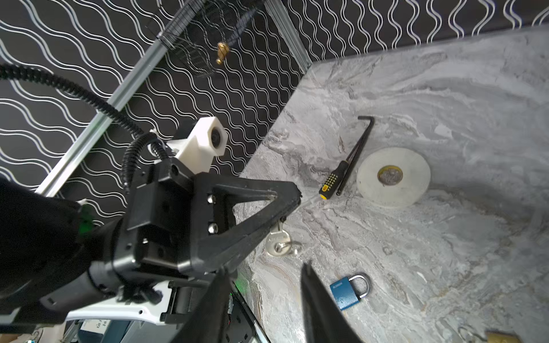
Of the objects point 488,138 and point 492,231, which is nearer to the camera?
point 492,231

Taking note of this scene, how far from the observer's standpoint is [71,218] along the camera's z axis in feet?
0.457

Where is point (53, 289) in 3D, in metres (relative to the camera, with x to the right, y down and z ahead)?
(-0.144, 0.078, 0.130)

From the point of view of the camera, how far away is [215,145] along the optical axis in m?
0.205

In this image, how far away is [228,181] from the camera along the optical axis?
15.1 cm

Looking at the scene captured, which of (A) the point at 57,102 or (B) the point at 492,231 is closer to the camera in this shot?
(B) the point at 492,231

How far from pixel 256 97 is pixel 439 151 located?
54.8 cm

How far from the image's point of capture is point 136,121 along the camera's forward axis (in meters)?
0.506

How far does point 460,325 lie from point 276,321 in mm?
275

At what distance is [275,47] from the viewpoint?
711 mm

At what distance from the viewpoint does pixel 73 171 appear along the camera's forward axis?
0.452m

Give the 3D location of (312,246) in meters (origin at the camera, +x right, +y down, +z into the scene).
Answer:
(0.098, 0.156, 0.398)

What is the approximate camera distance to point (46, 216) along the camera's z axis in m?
0.124

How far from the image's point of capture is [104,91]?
45.1 cm

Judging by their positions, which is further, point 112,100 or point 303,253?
point 112,100

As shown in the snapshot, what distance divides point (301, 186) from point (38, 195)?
43.7 cm

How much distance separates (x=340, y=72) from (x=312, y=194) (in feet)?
1.319
